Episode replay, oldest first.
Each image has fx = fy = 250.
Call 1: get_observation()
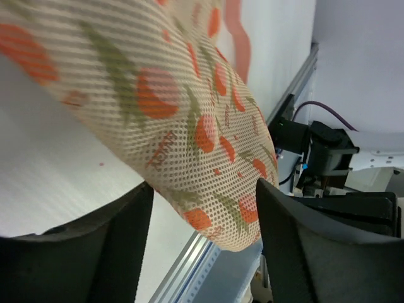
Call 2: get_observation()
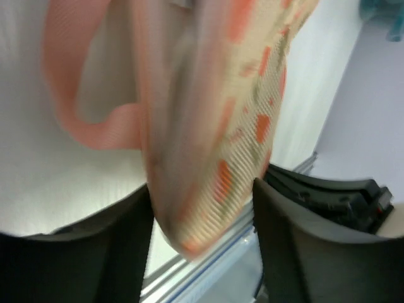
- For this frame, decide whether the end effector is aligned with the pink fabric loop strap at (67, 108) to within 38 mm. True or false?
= false
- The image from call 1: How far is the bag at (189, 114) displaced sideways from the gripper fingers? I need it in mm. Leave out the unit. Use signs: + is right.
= -8
